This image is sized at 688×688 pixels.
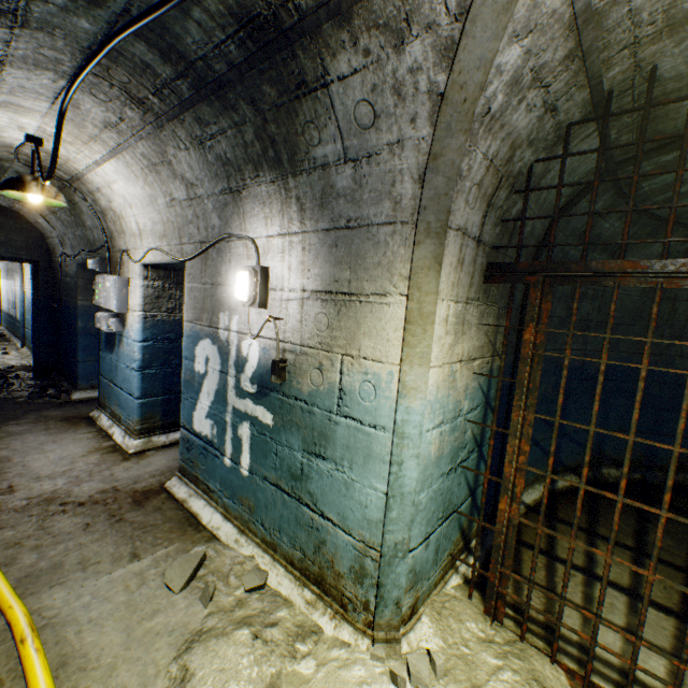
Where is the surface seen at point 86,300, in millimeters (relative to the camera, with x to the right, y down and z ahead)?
(-4087, -691, 5461)

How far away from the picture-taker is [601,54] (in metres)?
1.42

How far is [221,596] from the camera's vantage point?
84.4 inches

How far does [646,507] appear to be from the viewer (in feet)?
5.12

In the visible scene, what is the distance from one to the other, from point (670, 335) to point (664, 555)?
2572 mm

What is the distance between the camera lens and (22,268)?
28.0 feet

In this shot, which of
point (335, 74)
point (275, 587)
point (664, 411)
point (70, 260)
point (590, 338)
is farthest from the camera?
point (70, 260)

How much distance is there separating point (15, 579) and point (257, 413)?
1.76 metres

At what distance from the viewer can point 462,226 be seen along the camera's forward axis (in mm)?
1667

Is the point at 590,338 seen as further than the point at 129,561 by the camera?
Yes

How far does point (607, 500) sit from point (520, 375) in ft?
10.0

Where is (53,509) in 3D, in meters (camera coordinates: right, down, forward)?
(-2.39, 1.36, 2.83)

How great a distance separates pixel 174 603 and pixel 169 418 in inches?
98.0

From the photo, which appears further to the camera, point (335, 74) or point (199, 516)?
point (199, 516)

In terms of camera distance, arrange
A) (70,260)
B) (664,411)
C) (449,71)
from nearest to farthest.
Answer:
(449,71) < (664,411) < (70,260)

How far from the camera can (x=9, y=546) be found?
2.40 meters

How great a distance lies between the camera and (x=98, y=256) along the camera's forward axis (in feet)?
15.1

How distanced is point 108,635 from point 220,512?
957mm

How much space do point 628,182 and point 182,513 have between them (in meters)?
4.47

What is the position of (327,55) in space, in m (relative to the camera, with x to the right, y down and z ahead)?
(-0.07, -1.21, 1.44)

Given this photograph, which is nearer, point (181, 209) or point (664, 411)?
point (181, 209)

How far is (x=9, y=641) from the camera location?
69.9 inches

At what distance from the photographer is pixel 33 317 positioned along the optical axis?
20.5ft
